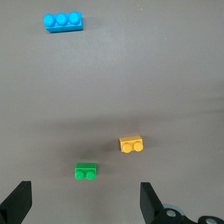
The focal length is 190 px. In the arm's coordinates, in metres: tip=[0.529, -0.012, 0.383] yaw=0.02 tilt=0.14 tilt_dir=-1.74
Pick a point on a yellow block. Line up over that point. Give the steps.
Yellow block: pixel (131, 144)
Where the gripper would land: (97, 108)
Gap right in the picture ≈ 0.093 m
Gap up in the picture ≈ -0.100 m
Picture right, in the arm's axes = (cos(yaw), sin(yaw)) = (cos(0.02), sin(0.02)) = (1.000, 0.020)
Picture up, in the arm's axes = (-sin(yaw), cos(yaw)) = (-0.020, 1.000)
Move = gap right × picture right + gap up × picture up = 0.093 × (1.000, 0.020) + (-0.100) × (-0.020, 1.000) = (0.095, -0.098) m
Goal = tip + move = (0.529, -0.012) + (0.095, -0.098) = (0.624, -0.110) m
Length of the move = √(0.095² + (-0.098)²) = 0.136 m
Lined up already (within 0.02 m)? 0.136 ≥ 0.02, so no
